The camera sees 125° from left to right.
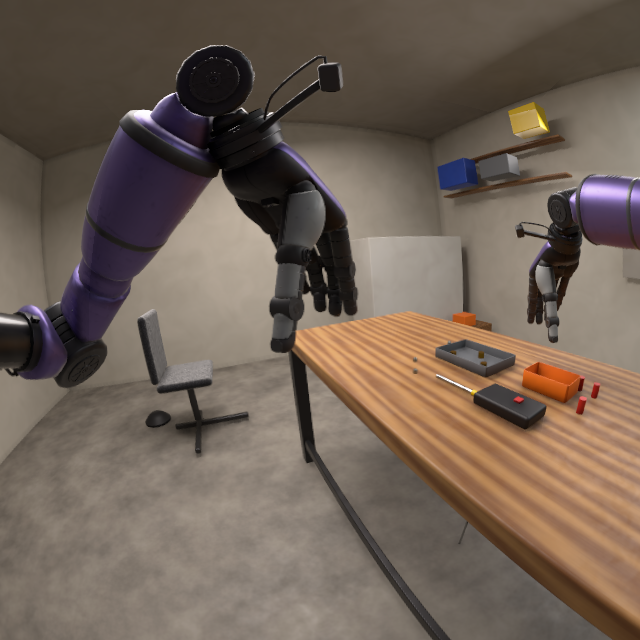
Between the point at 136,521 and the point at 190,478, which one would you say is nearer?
the point at 136,521

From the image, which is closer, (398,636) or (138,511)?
(398,636)

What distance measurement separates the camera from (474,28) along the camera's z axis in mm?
1233

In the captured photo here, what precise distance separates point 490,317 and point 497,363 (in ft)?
10.909

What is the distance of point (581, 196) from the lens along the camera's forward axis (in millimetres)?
351

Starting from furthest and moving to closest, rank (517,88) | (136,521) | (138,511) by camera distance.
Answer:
(517,88) > (138,511) > (136,521)

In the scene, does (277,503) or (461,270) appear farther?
(461,270)

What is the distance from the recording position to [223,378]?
3068mm

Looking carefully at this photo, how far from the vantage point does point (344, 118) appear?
10.357ft

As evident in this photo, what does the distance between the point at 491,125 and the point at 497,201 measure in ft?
3.400

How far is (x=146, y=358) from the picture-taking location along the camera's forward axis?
65.57 inches

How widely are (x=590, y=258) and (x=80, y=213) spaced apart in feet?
18.419

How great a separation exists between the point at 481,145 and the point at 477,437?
400.0 cm

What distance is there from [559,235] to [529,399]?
37.8cm

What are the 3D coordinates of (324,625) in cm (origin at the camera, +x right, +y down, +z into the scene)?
(1.6, 106.1, 62.5)

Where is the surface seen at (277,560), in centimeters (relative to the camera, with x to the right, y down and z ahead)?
(-17.9, 101.2, 94.0)

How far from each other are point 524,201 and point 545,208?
306 millimetres

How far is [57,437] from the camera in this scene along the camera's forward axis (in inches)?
68.04

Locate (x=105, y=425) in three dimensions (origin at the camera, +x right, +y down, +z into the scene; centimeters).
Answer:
(-192.0, 94.4, 202.7)

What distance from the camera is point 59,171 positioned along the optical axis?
226.7 cm

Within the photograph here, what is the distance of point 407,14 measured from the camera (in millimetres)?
1225

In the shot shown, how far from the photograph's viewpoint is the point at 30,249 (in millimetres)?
2119

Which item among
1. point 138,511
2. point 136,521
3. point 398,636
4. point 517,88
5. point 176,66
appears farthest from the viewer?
point 517,88
